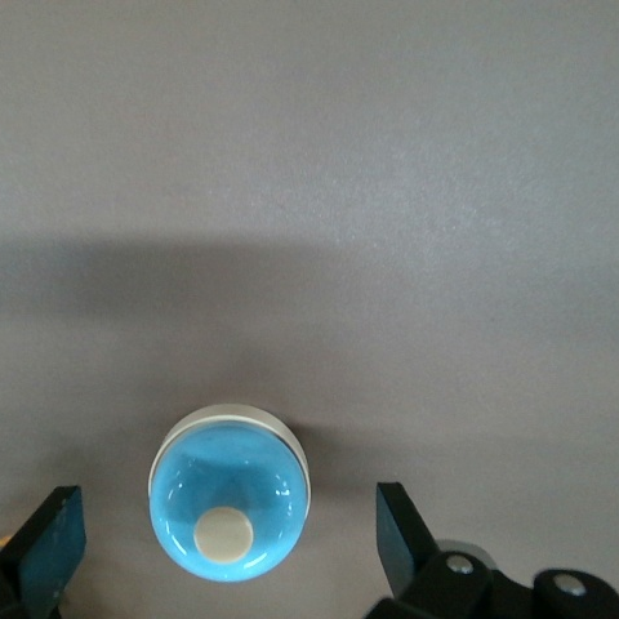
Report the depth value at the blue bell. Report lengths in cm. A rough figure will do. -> Roughly 17 cm from the viewpoint.
